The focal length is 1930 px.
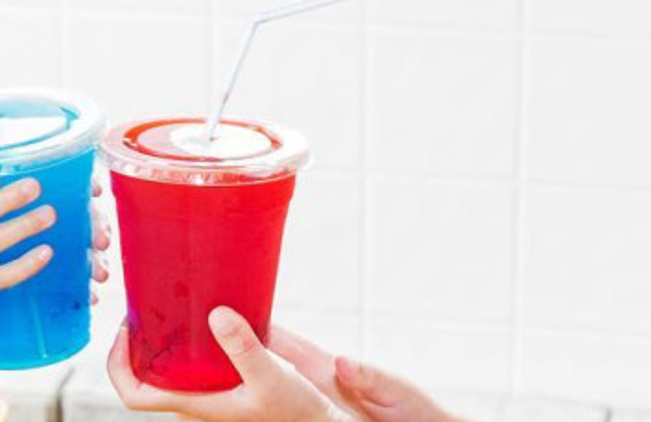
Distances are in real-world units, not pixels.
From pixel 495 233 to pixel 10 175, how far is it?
1664mm

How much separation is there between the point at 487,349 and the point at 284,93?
499 mm

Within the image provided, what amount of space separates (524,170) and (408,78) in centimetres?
22

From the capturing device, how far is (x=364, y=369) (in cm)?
154

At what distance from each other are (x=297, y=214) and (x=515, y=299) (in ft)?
1.14

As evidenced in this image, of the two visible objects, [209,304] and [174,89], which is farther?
[174,89]

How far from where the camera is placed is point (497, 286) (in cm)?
290

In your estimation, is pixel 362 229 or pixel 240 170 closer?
pixel 240 170

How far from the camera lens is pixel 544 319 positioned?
2.92 m

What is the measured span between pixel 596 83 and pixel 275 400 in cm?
155

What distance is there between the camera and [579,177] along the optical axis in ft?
9.25

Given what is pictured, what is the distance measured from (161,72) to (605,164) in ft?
2.18

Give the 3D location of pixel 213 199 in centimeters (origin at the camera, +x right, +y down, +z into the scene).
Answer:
(-7, -1, 122)

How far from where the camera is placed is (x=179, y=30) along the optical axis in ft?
9.30

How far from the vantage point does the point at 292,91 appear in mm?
2842

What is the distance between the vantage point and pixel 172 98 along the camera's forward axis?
9.43ft

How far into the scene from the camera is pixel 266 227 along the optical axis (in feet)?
4.14

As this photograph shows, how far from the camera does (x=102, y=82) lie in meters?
2.88

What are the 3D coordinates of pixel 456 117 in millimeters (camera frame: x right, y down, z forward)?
(189, -136, 2816)

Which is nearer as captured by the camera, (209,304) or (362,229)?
(209,304)

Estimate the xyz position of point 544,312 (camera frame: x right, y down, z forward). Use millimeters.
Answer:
(327, 152, 2910)
